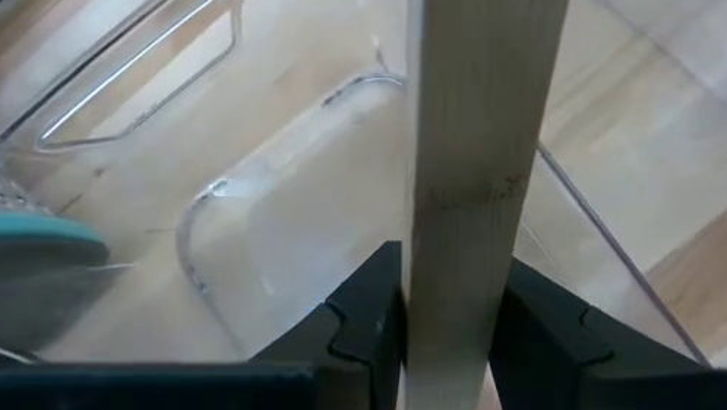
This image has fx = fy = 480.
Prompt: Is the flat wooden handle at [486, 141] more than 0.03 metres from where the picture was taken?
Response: Yes

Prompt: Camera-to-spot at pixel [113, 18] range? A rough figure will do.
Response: 0.26 metres or so.

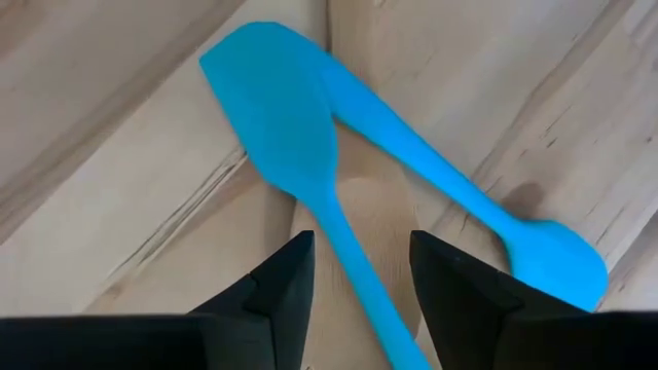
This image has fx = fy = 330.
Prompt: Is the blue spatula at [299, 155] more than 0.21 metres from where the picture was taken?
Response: No

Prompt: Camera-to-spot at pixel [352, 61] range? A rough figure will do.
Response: 0.14 metres or so.

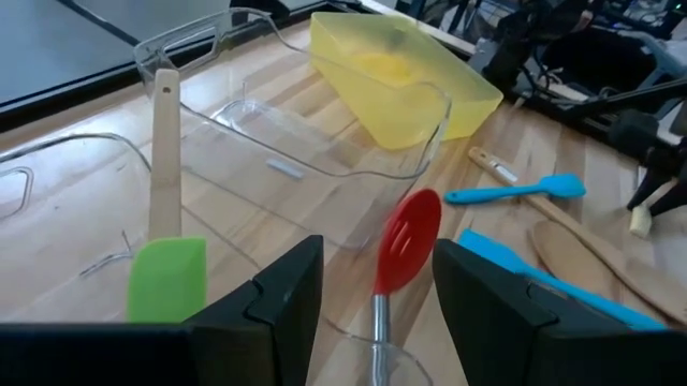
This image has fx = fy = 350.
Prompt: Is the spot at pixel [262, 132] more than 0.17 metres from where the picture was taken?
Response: Yes

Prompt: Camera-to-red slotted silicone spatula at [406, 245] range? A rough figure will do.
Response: 0.31 metres or so.

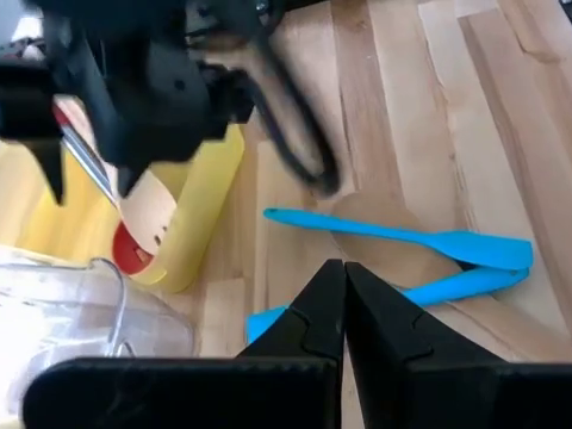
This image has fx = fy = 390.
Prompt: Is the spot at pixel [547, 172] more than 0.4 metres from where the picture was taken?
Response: No

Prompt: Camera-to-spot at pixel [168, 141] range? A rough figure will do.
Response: 0.18 metres or so.

